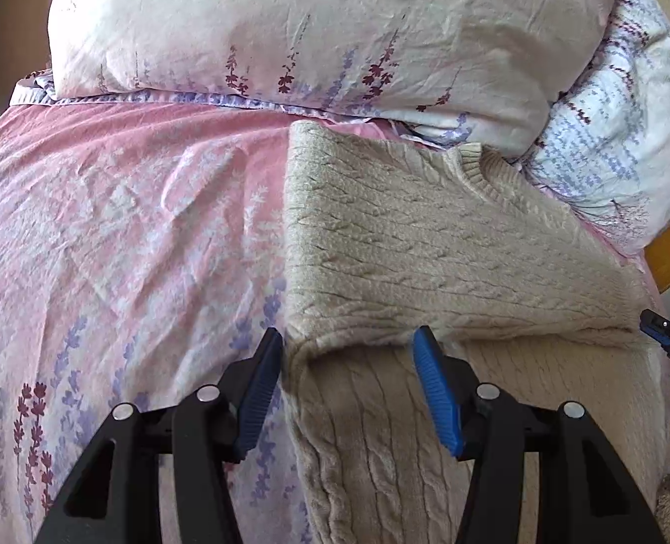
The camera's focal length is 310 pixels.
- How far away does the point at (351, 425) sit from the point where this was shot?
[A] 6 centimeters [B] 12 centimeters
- B
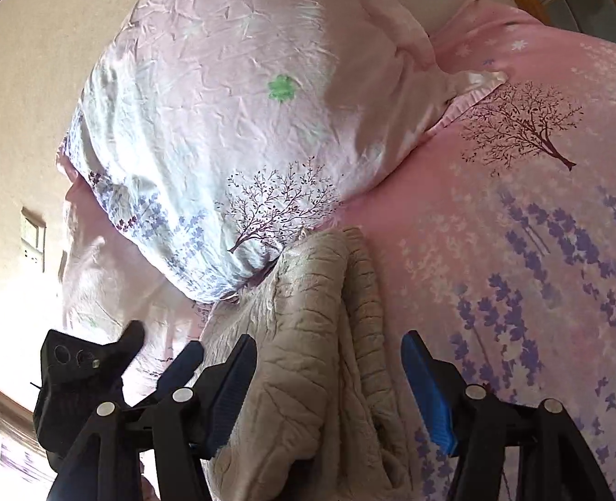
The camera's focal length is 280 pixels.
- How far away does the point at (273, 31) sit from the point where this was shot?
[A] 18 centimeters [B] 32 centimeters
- A
